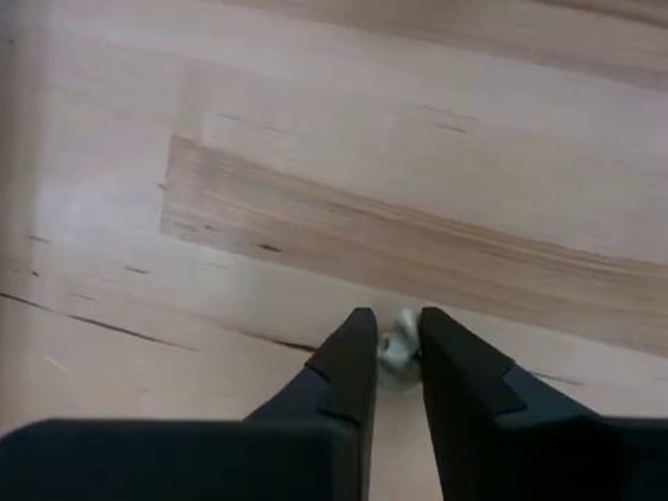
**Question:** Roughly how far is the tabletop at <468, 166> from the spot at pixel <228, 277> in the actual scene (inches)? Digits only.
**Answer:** 2.4

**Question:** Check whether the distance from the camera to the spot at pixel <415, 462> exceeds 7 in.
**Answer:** No

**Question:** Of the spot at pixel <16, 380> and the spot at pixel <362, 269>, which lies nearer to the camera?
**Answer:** spot at pixel <362, 269>

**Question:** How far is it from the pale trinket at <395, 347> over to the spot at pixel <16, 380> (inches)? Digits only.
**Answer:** 4.1

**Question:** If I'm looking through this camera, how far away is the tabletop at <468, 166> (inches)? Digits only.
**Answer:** 3.7

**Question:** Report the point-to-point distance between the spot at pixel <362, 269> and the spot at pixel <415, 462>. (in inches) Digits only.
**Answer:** 2.0

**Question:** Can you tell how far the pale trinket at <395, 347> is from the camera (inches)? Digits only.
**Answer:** 4.1

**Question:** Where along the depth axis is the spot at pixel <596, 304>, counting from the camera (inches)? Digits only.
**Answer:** 3.8

